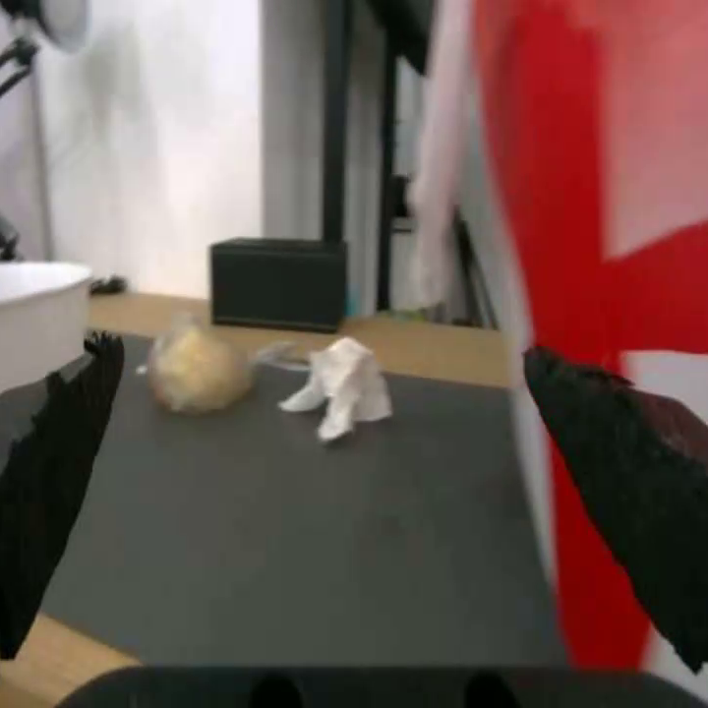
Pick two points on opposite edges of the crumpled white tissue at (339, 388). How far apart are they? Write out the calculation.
Physical span ~ 9.4 cm
Edge pixels: (286, 411), (380, 371)
Span in the image = sqrt((380 - 286)**2 + (411 - 371)**2) = 102 px
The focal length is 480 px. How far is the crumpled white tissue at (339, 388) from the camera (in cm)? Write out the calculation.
Depth = focal length * physical span / span in the image = 480 * 9.4 / 102 = 44.2 cm
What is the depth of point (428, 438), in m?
0.436
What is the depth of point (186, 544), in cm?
31.2
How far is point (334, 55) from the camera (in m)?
0.887
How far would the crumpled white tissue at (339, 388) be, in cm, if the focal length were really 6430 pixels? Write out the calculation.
Depth = focal length * physical span / span in the image = 6430 * 9.4 / 102 = 592.6 cm
